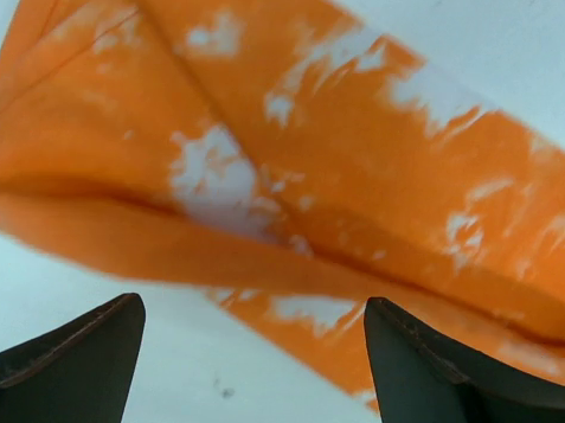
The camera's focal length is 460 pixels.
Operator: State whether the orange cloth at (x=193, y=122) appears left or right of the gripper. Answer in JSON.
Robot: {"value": "left"}
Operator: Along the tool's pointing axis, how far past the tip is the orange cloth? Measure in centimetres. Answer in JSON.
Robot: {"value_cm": 11.9}
